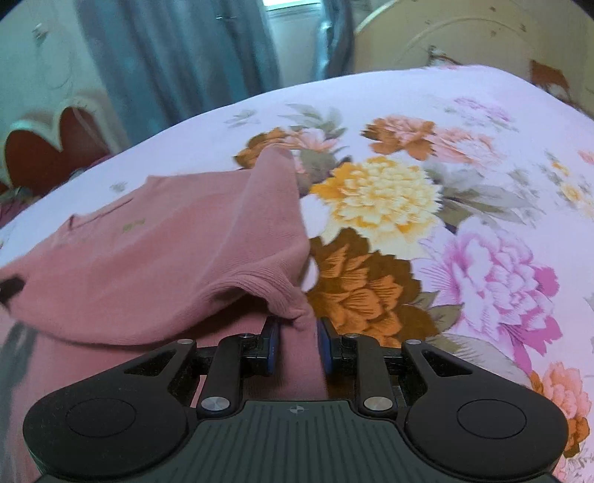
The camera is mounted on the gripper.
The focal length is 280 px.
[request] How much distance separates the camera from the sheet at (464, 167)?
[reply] 9.1in
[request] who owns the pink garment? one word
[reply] Unknown
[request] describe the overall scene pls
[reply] A pink garment lies partly folded on a bed covered with a flower-print sheet, with a black gripper in the foreground. Behind the bed there are blue-grey curtains and a pale wall. Brown and cream furniture shows at the edges of the background.
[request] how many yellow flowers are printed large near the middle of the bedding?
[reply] There is one large yellow flower there.
